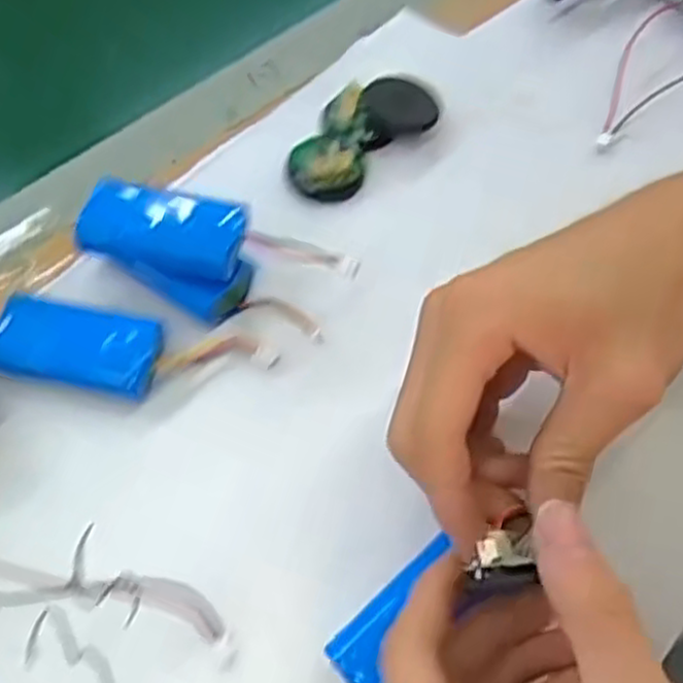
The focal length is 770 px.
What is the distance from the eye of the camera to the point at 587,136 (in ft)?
1.328

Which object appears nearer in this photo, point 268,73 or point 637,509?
point 637,509

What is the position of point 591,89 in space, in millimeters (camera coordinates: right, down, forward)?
(138, -139, 425)

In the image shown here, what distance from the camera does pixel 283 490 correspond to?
0.334 metres

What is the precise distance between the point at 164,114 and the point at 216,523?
0.668 ft

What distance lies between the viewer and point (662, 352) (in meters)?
0.241

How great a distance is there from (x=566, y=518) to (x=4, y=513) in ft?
0.711

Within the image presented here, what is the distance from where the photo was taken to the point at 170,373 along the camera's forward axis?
0.329 meters

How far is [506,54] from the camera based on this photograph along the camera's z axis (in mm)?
412

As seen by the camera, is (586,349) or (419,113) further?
(419,113)

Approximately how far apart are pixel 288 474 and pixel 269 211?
0.400 ft

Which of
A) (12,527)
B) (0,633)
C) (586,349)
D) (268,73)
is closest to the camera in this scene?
(586,349)

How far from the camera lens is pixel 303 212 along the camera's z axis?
367mm

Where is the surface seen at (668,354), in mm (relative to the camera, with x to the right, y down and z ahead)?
(102, 4, 241)

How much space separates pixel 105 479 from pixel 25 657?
73 mm

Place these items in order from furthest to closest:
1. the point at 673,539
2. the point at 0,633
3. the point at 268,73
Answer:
1. the point at 268,73
2. the point at 673,539
3. the point at 0,633

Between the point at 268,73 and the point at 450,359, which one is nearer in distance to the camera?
the point at 450,359

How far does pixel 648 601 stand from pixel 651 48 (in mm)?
284

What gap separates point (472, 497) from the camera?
0.255 meters

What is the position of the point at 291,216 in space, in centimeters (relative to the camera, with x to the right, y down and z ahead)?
(-2.4, -5.8, 36.2)

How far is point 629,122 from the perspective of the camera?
0.390 meters

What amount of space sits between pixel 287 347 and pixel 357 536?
0.086 meters

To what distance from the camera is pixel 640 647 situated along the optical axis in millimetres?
205
